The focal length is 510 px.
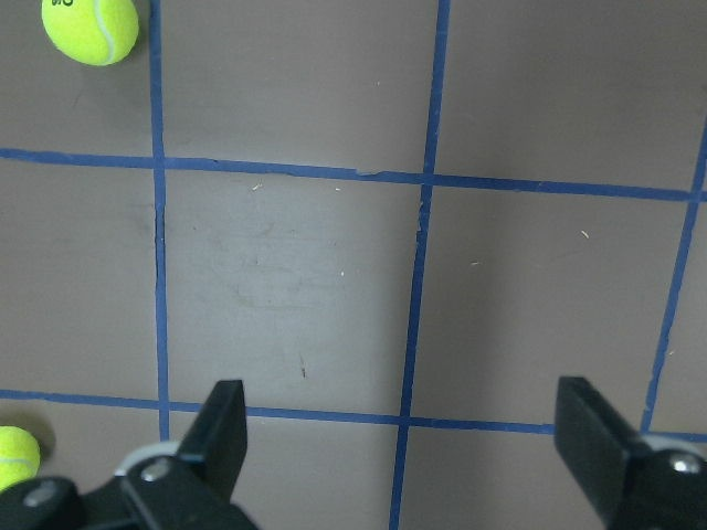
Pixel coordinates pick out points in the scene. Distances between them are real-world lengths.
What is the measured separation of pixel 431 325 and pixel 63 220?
0.355 metres

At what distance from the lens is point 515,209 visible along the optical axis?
0.465 meters

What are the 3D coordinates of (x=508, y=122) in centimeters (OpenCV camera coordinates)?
(13.3, -12.6, 45.1)

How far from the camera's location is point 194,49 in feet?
1.448

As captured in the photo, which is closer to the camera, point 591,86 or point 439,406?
point 591,86

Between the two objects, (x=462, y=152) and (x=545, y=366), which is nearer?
(x=462, y=152)

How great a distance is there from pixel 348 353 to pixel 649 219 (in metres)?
0.304

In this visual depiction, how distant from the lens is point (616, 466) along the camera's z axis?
0.107 metres

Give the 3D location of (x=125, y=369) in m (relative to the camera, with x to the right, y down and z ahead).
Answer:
(-0.227, 0.103, 0.498)

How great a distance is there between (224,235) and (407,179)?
175 millimetres

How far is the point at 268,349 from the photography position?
1.615ft

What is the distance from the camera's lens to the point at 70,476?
52.1cm

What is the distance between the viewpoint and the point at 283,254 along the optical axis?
475mm

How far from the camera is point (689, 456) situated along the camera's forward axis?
10.1 cm

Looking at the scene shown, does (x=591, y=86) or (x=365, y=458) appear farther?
(x=365, y=458)

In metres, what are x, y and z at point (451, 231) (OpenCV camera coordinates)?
(0.085, -0.030, 0.469)

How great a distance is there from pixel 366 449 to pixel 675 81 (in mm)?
442

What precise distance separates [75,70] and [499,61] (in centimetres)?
37.0

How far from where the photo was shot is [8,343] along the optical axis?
49.3 centimetres

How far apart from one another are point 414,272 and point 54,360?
359 millimetres

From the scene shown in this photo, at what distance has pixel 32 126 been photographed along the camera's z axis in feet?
1.491
